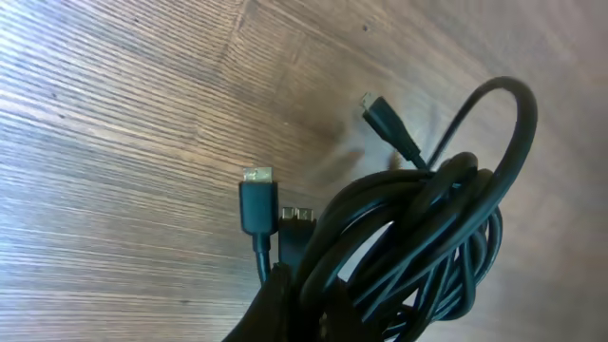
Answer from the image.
### For this image, determine the depth of pixel (x=424, y=86). [centimeters] Digits only.
22.8

### the depth at pixel (x=364, y=222)? [centimeters] Digits only.
9.0

### How far is the smaller plug at (x=386, y=120) to the broad plug at (x=256, y=199)? [centimeters] Digits only.
8.5

### By how much does the camera's distance to the smaller plug at (x=386, y=120) exceed its distance to the broad plug at (x=256, y=199)? [centimeters] Digits only.
3.5

### Judging from the image, how far is pixel (x=560, y=48) from pixel (x=467, y=15)? [centimeters] Digits only.
12.6

### What's the range from the camera to pixel (x=560, y=48)? [centimeters] Digits only.
27.9

### How far off is pixel (x=590, y=250) from whoever took this picture? [centimeters] Digits only.
45.2

